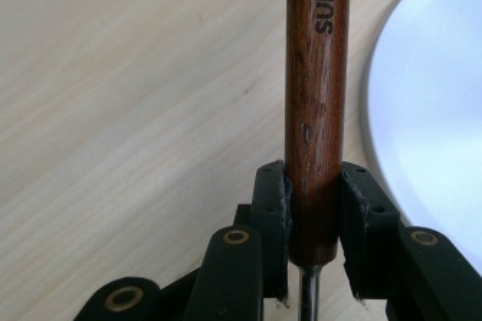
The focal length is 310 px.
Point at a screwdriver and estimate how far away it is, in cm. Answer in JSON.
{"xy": [318, 13], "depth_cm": 7.6}
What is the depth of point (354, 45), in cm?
18.8
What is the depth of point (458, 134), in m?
0.17
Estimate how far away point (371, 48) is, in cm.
18.7
